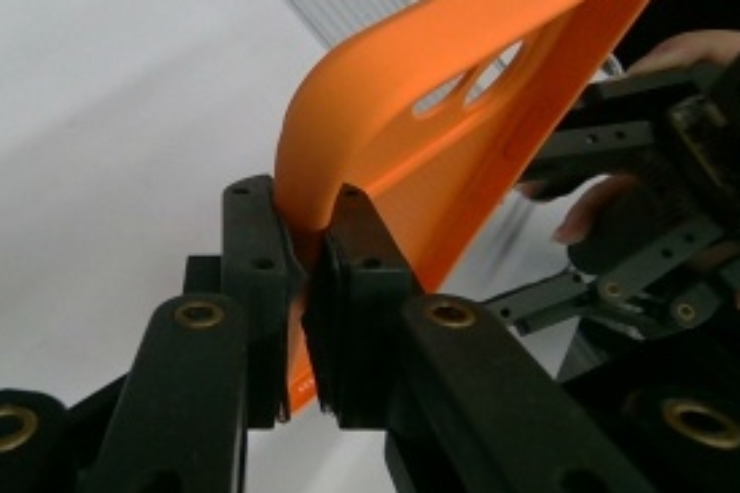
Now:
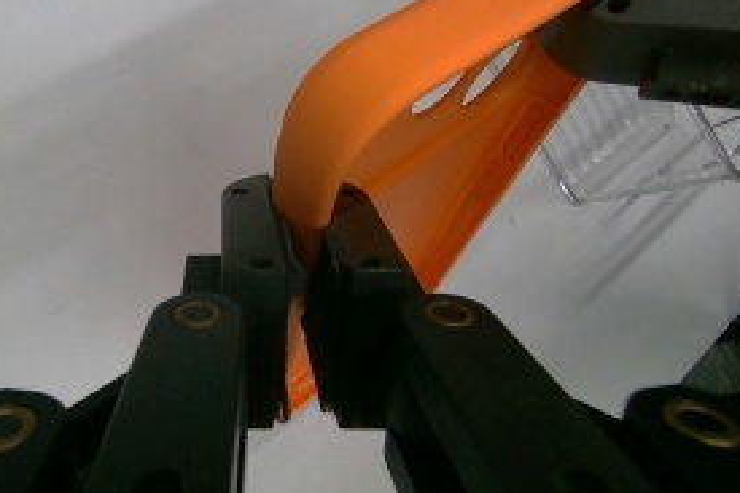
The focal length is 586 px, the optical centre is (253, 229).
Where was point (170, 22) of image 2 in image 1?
[111, 79]
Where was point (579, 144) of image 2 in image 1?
hidden
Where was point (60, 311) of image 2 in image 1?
[51, 339]
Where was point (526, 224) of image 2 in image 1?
hidden
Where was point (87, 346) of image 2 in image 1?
[82, 369]
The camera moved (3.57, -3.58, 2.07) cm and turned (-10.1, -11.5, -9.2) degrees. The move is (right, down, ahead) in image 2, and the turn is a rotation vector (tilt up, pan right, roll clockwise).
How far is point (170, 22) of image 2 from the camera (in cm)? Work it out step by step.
Same point in image 1: (111, 79)
Lens distortion: small
With the camera's turn undone = (111, 79) rotated by (10.1, 11.5, 9.2) degrees = (261, -45)
Parallax in x = 261 − 170 = 91 px
Pixels from centre = 261 − 253 = 8 px
Depth = (focal length × move right − pixels from centre × move ahead) ÷ parallax = (586 × 3.57 − 8 × 2.07) ÷ 91 = (2092.02 − 16.56) ÷ 91 = 2075.46 ÷ 91 = 22.8 cm
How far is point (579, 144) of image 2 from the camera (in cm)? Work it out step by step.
Same point in image 1: hidden, so can't triangulate
Depth by eye ≈ 28.4 cm
